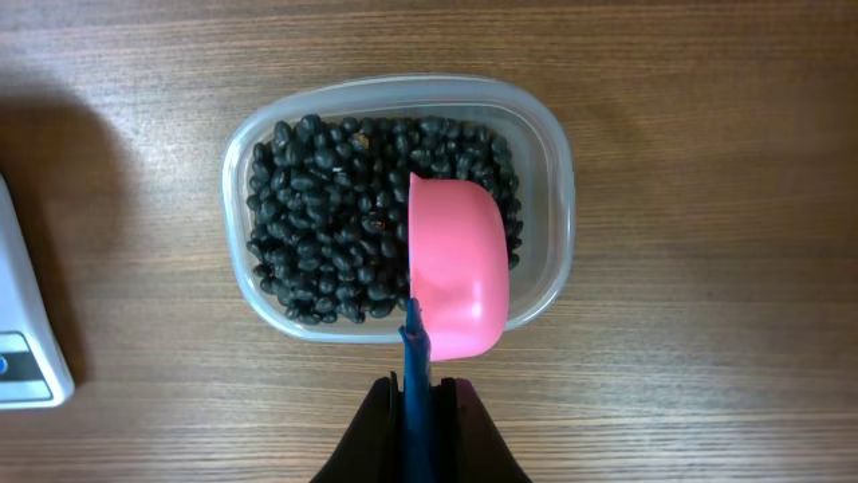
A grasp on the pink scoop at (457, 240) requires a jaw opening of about 1.3 in.
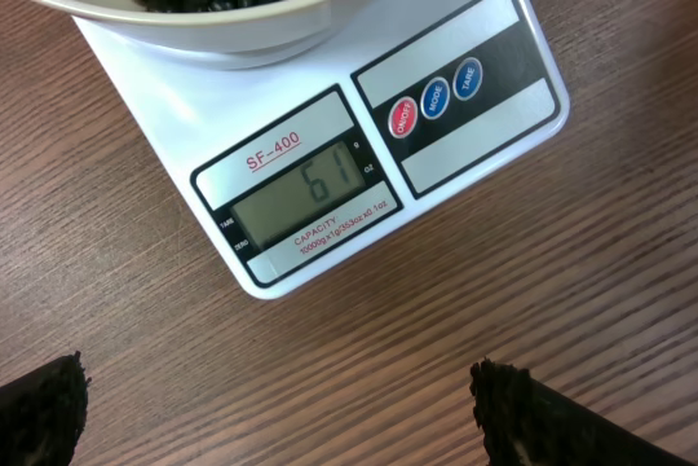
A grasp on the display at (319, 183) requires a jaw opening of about 0.8 in.
